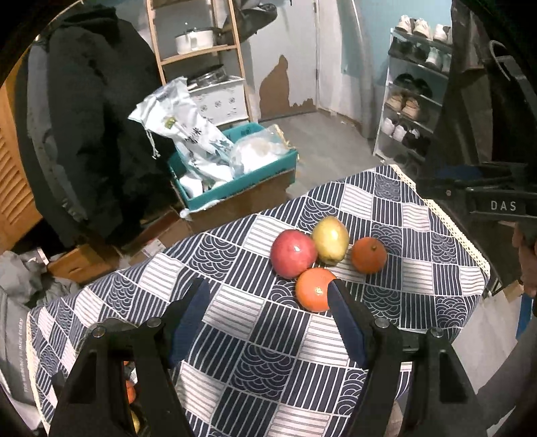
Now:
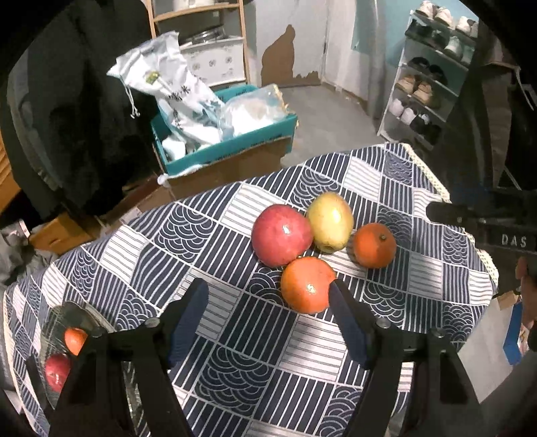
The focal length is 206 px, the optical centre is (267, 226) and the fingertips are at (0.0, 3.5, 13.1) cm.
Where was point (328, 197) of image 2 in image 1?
[328, 220]
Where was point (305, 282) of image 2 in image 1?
[314, 287]
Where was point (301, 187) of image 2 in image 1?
[306, 214]
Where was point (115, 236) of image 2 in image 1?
[152, 262]
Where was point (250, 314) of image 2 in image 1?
[272, 317]
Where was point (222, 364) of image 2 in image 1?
[252, 358]
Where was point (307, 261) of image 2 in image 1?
[315, 271]
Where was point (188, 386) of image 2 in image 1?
[225, 378]
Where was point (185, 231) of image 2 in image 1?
[214, 255]
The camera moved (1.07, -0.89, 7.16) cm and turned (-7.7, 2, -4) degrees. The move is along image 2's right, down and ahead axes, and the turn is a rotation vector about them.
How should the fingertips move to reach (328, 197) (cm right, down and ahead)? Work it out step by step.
In image 1: (328, 220)
Lens distortion: small
Without the rotation = (328, 220) rotated by (7.7, -2, 4) degrees = (322, 196)
Disparity in x = 322 - 328 = -6 px, too small to triangulate
Estimated depth ≈ 24.6 cm
Right of the camera ≈ 7.6 cm
Down from the camera ≈ -3.5 cm
From the fingertips = (right, down, depth) - fingertips = (7.6, -3.5, 24.6) - (0.0, 3.5, 13.1) = (7.6, -7.0, 11.5) cm
If I closed now, would that point be between the fingertips? no
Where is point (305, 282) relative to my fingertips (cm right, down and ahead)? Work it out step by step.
In image 1: (314, 287)
Lens distortion: too large to triangulate
Estimated depth ≈ 20.4 cm
Right of the camera ≈ 3.9 cm
Down from the camera ≈ 5.7 cm
From the fingertips = (right, down, depth) - fingertips = (3.9, 5.7, 20.4) - (0.0, 3.5, 13.1) = (3.9, 2.2, 7.3) cm
If I closed now, would that point be between the fingertips? no
